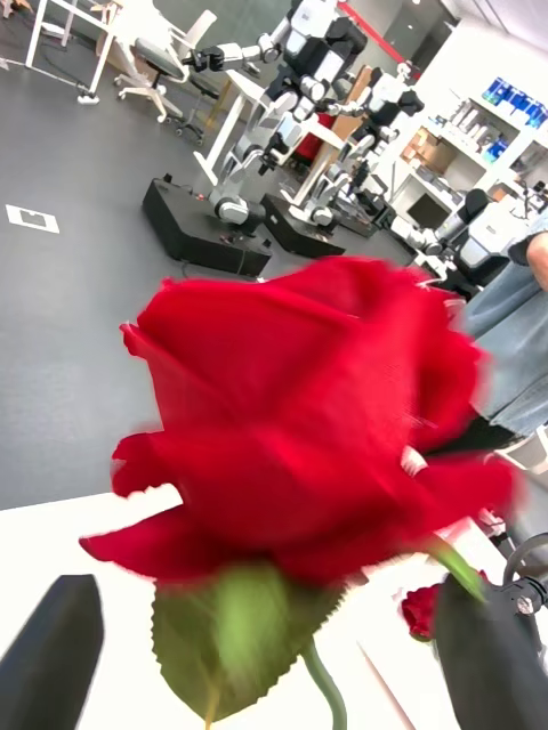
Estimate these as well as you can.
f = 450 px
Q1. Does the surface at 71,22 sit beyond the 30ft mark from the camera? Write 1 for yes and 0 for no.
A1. 0

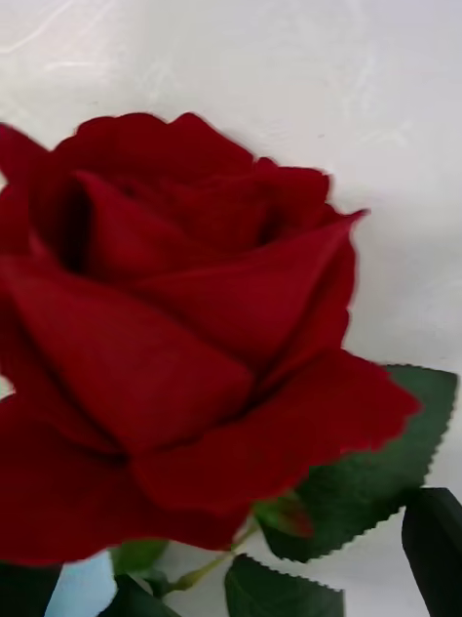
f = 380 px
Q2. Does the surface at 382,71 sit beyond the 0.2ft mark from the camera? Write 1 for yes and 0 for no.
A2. 1

